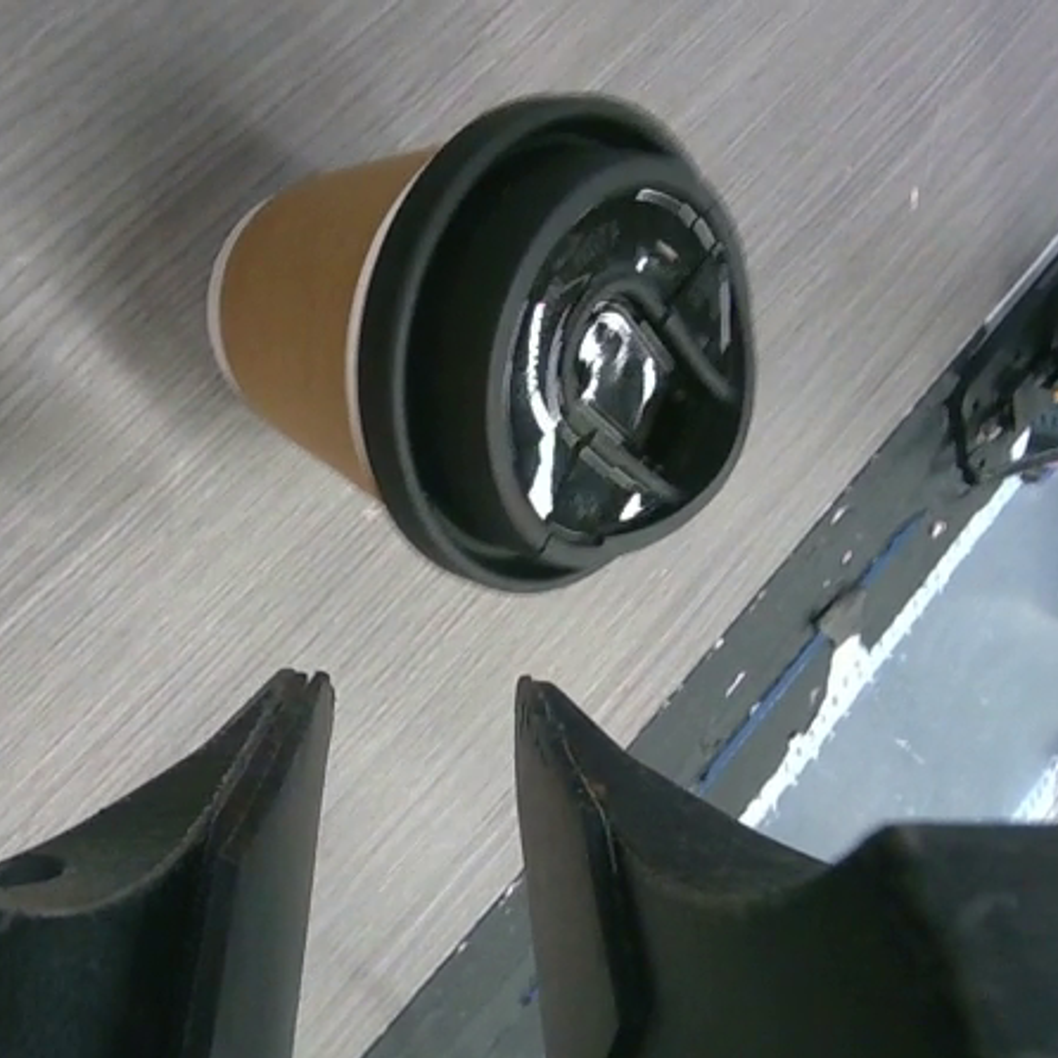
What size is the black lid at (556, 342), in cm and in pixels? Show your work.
Actual size ≈ 8.5 cm
Edges: (556, 100), (556, 584)
Apparent size = 584 - 100 = 484 px
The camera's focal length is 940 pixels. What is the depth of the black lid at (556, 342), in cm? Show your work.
Depth = focal length × actual size / apparent size = 940 × 8.5 / 484 = 16.5 cm
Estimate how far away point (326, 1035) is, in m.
0.334
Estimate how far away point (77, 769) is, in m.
0.243
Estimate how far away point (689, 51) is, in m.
0.290
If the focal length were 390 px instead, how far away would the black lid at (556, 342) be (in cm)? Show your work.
Depth = focal length × actual size / apparent size = 390 × 8.5 / 484 = 6.8 cm
